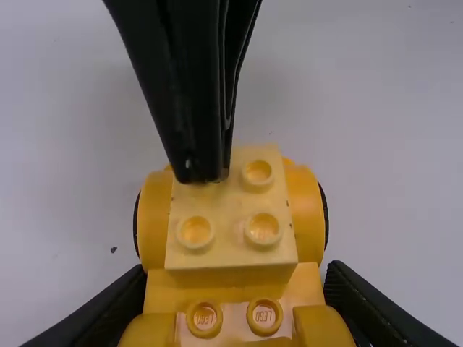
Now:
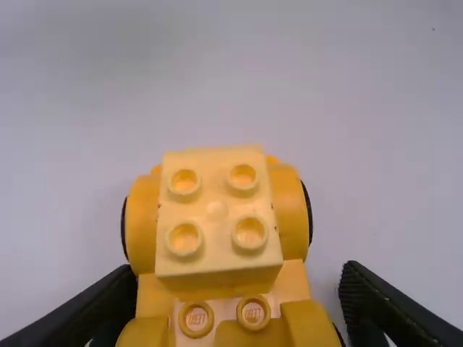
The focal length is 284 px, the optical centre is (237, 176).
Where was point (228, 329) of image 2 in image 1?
moved
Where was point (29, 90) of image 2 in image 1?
[32, 65]
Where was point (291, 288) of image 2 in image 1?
moved
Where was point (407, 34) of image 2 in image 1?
[385, 12]
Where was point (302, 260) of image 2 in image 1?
moved
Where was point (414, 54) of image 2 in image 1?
[391, 29]
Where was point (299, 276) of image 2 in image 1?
moved
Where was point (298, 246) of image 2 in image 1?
moved
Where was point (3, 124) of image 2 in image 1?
[9, 95]
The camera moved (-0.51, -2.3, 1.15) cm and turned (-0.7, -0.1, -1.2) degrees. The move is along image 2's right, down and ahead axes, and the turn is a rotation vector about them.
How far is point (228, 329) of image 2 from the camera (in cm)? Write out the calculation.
In image 1: it moved, so can't triangulate
Depth ≈ 7.2 cm
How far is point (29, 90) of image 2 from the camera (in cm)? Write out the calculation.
In image 1: (32, 65)
Lens distortion: small
With the camera's turn undone = (32, 65) rotated by (0.7, 0.1, 1.2) degrees = (34, 57)
Parallax in y = 57 − 90 = -33 px
Pixels from centre = 57 − 176 = -119 px
Depth = (focal length × move down − pixels from centre × move ahead) ÷ parallax = (284 × (-2.3) − (-119) × 1.15) ÷ (-33) = (-653.2 − (-136.85)) ÷ (-33) = -516.35 ÷ (-33) = 15.6 cm
